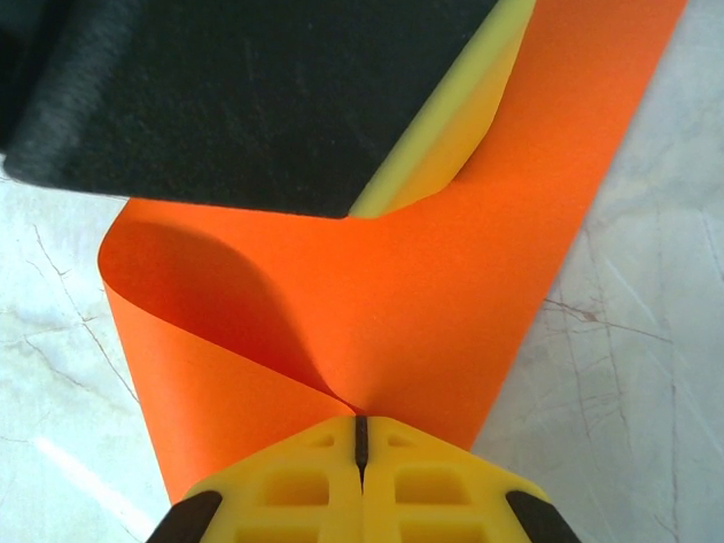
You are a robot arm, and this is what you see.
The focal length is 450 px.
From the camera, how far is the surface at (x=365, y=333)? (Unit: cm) roughly 9.6 cm
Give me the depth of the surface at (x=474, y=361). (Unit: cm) roughly 9.1 cm
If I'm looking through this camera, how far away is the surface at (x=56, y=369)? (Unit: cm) roughly 12.1 cm
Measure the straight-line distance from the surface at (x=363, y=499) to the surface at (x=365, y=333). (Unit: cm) roughly 4.0 cm
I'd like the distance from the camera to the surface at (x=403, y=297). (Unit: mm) roughly 94 mm
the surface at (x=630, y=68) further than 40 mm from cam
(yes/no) yes
